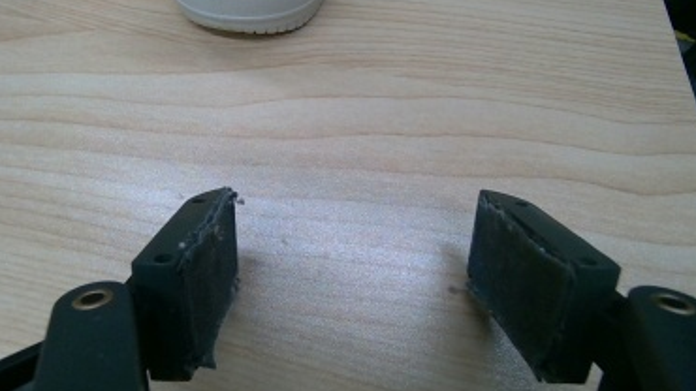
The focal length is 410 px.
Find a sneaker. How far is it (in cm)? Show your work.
Position in the image: (262, 6)
Opposite edges: (181, 6), (318, 6)
Size in pixels = 318 − 181 = 137 px
Physical size ≈ 4.9 cm
Distance from the camera = focal length × physical size / size in pixels = 410 × 4.9 / 137 = 14.7 cm
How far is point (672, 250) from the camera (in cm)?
11.1
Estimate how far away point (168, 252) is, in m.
0.064
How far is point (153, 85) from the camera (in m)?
0.139
